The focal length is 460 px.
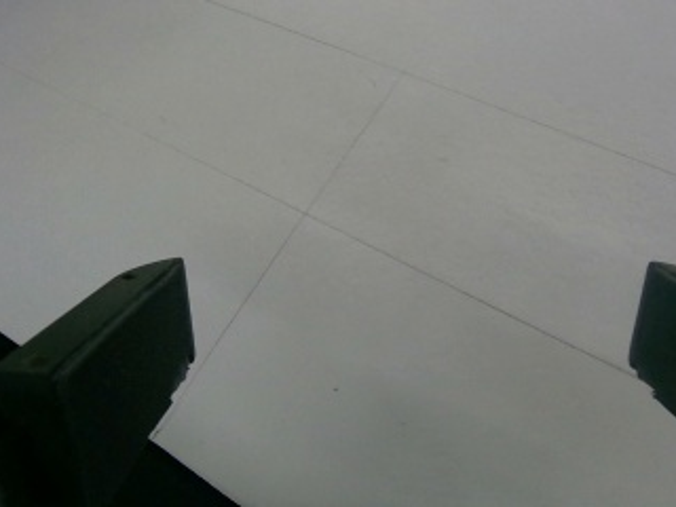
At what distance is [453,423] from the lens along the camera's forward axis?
166 millimetres

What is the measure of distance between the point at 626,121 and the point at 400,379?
159 millimetres

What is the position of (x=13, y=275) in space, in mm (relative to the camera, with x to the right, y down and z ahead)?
(-145, 10, 215)

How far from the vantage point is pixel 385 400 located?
17.3 centimetres

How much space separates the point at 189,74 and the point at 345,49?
85 mm

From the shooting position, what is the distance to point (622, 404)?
16.0 centimetres

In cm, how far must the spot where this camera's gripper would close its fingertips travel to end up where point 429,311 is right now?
7.7

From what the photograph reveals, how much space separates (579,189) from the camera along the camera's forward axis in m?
0.195

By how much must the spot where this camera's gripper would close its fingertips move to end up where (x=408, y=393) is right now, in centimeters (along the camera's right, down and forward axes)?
(1.1, 4.7, 6.1)

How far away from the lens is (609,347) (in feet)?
0.552

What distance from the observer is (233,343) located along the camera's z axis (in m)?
0.189

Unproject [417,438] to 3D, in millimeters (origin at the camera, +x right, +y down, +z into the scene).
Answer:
(29, 67, 166)

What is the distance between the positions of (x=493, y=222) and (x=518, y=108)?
0.064 metres

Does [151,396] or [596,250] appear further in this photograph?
[596,250]

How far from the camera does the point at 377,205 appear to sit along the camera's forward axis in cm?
20.5

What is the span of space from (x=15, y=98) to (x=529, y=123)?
0.271 meters

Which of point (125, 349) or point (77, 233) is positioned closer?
point (125, 349)

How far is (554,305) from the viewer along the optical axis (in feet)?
0.582

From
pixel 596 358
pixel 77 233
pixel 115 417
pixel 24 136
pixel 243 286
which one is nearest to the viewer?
pixel 115 417

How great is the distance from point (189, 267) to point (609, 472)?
0.597ft

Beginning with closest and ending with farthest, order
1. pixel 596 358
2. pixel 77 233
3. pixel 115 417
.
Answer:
pixel 115 417
pixel 596 358
pixel 77 233

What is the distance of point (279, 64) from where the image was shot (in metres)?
0.246

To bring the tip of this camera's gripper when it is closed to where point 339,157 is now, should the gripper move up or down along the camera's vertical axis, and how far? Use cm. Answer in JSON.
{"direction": "up", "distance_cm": 5.2}

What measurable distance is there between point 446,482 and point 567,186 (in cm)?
13.3

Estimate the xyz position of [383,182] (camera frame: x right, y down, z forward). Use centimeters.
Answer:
(2.1, -3.2, 20.9)

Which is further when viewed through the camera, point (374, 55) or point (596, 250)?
point (374, 55)

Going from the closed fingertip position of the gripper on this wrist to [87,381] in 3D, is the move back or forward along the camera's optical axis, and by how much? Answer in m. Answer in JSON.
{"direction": "back", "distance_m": 0.047}
